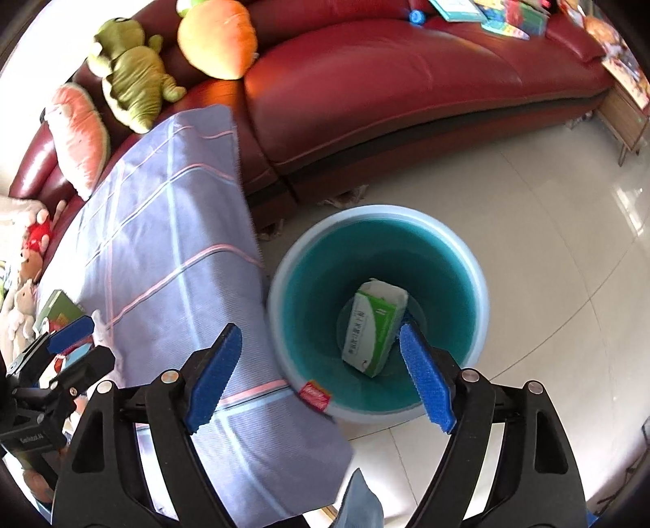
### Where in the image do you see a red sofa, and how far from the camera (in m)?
column 406, row 73, 0.398m

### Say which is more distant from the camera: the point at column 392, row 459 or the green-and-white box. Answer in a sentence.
Between the point at column 392, row 459 and the green-and-white box, the one lying at greater depth is the point at column 392, row 459.

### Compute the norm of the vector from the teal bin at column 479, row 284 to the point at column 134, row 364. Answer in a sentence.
The actual distance between the teal bin at column 479, row 284 and the point at column 134, row 364 is close to 0.407m.

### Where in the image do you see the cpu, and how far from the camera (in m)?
I can't find the cpu in this picture.

